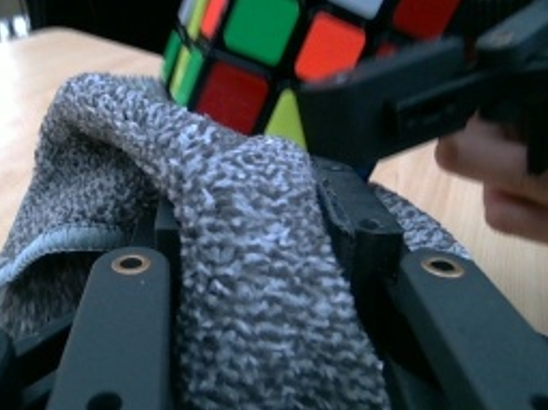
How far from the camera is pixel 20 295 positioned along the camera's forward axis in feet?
0.386

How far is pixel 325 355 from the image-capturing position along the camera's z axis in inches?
2.79

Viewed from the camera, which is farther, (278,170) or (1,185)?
(1,185)

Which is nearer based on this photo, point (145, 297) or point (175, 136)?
point (145, 297)

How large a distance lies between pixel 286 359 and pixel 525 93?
4.04 inches

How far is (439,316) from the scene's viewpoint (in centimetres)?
6.7

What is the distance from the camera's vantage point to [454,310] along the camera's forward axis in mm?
69

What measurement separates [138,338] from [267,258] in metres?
0.023

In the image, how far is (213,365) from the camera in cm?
7.0

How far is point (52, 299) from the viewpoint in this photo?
11.9cm

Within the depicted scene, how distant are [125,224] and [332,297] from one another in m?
0.057

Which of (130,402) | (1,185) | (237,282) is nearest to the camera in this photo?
(130,402)

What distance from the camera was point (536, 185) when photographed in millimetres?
184

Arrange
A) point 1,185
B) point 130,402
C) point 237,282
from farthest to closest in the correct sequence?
1. point 1,185
2. point 237,282
3. point 130,402

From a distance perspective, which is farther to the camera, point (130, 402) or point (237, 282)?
point (237, 282)

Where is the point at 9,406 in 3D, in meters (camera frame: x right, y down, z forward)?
(-0.035, 0.027, 0.058)

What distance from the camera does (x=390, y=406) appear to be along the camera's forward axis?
2.69 inches

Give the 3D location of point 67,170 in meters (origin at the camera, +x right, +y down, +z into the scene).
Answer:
(-0.057, -0.009, 0.122)

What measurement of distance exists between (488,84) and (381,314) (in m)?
0.078

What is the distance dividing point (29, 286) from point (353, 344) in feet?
0.293

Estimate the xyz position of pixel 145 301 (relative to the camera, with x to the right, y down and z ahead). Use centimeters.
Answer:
(-1.8, 1.4, 6.5)

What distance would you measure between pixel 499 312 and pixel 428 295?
10 mm

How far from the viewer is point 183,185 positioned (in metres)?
0.079
